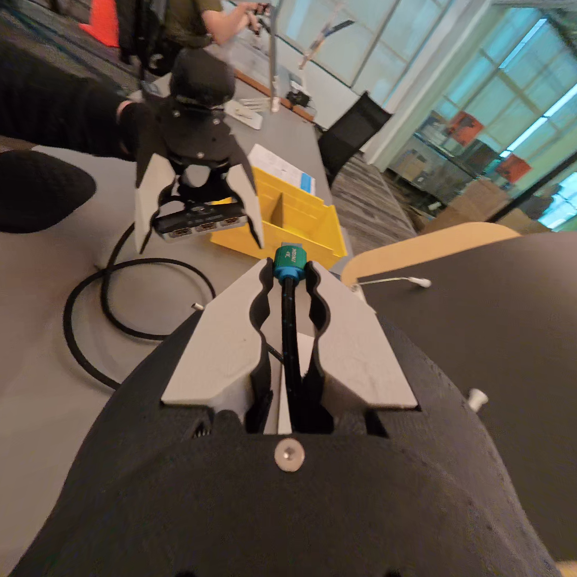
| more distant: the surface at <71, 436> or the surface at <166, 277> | the surface at <166, 277> |
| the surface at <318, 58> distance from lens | 3.99 meters |
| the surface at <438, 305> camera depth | 0.30 meters |
